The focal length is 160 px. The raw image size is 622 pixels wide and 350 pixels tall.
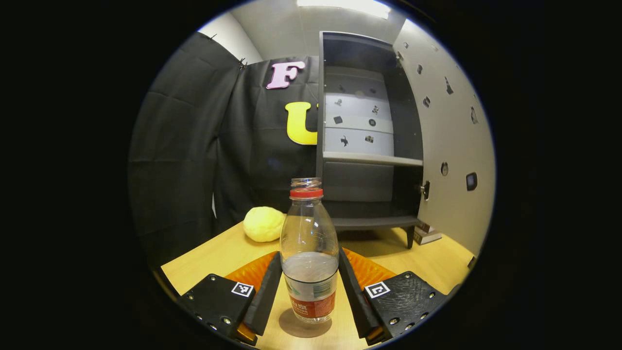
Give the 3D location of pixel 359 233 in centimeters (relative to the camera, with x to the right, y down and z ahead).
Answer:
(24.0, 30.9, 66.2)

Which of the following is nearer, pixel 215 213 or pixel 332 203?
pixel 332 203

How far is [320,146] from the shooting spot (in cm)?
45.6

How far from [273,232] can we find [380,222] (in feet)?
1.308

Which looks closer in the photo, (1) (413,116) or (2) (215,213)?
(1) (413,116)

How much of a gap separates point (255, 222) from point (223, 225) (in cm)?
75.6

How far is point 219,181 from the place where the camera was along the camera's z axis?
3.386 feet

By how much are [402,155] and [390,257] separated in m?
0.486

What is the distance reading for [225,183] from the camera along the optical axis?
1.027m

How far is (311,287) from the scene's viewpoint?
0.356 feet

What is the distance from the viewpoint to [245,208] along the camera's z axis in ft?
3.391

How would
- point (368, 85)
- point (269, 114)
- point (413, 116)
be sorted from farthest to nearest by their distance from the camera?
point (269, 114) > point (368, 85) > point (413, 116)

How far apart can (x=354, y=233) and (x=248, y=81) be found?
150.8cm

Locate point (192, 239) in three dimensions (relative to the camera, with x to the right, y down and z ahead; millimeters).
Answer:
(-838, 516, 773)

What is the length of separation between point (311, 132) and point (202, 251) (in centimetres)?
92.2

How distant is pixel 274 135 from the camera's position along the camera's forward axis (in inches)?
38.31

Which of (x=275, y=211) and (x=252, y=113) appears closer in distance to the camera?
(x=275, y=211)

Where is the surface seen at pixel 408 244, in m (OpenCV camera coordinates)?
(0.391, 0.304, 0.460)

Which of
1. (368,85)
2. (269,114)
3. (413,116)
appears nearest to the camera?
(413,116)

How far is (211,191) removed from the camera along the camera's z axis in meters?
0.979

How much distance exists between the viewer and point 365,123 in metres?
0.725

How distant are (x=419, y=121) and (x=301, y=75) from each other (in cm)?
99.2

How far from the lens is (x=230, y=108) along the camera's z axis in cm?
102.9
